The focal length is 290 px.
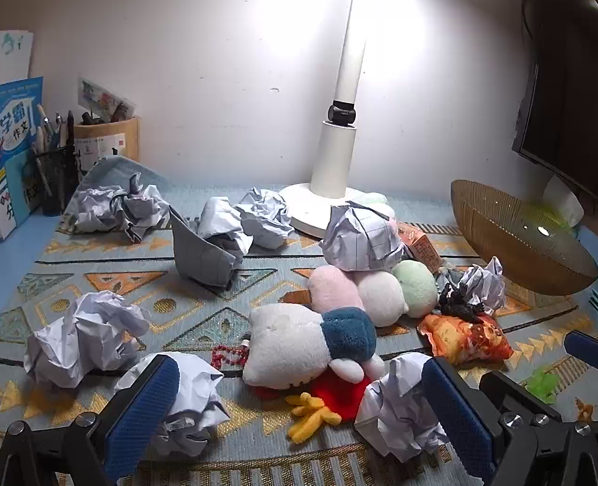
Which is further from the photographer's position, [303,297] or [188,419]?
[303,297]

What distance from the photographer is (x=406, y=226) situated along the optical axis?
0.277 m

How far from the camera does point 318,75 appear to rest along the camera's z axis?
1.230 ft

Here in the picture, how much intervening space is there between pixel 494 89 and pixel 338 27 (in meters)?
0.326

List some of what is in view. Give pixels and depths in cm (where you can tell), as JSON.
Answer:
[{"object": "dark monitor", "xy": [586, 99]}, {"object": "white lamp", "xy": [339, 147], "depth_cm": 35.9}, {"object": "pink-white-green plush", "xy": [377, 289], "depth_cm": 21.3}, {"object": "patterned mat", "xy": [254, 479], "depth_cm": 10.7}]

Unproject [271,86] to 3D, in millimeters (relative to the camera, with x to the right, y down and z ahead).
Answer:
(-39, -226, 373)

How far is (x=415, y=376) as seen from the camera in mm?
113

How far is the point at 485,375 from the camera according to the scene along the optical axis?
12.0cm

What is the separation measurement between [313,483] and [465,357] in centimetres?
14.3

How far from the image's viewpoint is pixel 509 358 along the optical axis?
0.636 ft

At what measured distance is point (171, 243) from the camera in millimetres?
280

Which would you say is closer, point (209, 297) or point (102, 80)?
point (209, 297)

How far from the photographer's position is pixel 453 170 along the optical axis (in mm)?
490

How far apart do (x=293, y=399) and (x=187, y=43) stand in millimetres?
433

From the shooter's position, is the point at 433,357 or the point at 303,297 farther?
the point at 303,297

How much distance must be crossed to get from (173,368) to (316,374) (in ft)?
0.261

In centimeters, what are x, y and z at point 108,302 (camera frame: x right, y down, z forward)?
(-11.0, 3.2, 13.9)

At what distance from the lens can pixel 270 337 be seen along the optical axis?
15.4 cm
